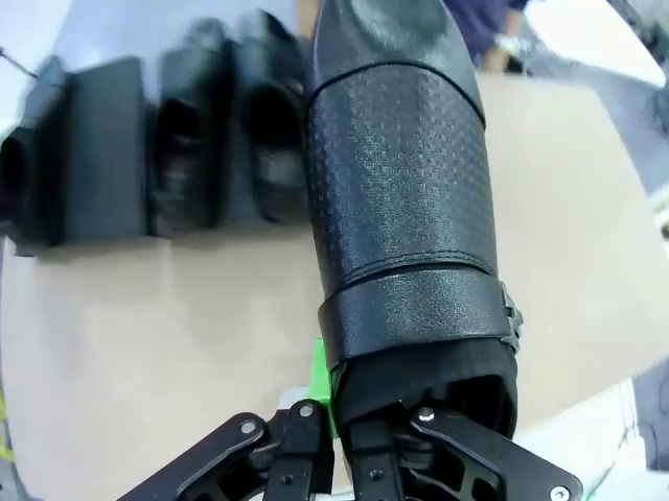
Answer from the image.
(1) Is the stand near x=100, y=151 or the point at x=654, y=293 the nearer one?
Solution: The stand near x=100, y=151.
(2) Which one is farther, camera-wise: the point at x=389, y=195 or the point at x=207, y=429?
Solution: The point at x=207, y=429.
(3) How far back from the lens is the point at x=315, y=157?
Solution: Around 12.7 centimeters.
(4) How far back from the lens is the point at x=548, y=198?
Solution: Around 56.0 centimeters.
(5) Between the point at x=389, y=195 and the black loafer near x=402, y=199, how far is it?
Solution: Around 0.4 centimeters.
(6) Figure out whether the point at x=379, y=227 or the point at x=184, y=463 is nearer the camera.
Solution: The point at x=184, y=463.
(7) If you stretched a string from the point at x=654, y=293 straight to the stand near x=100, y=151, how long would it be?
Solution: Around 93.8 centimeters.
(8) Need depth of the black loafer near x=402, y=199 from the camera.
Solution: Around 11.2 centimeters.
